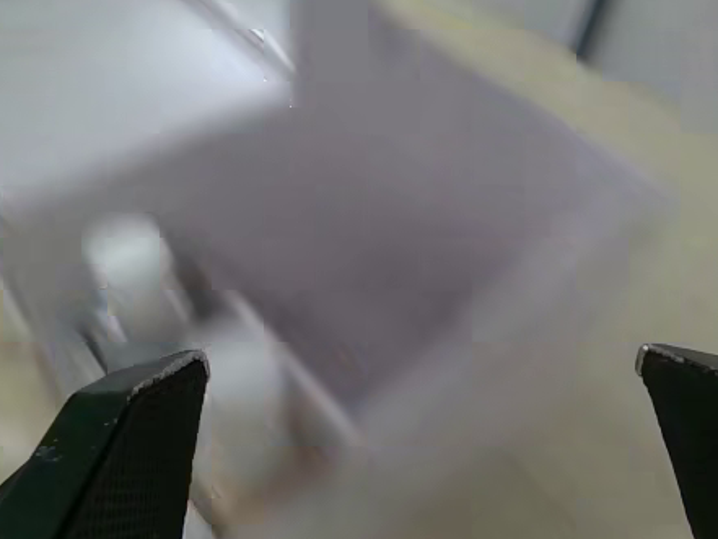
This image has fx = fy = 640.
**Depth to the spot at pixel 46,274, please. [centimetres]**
About 21.2 centimetres

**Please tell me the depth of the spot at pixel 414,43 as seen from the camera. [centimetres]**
About 26.5 centimetres

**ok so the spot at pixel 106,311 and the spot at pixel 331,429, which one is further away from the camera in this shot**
The spot at pixel 106,311

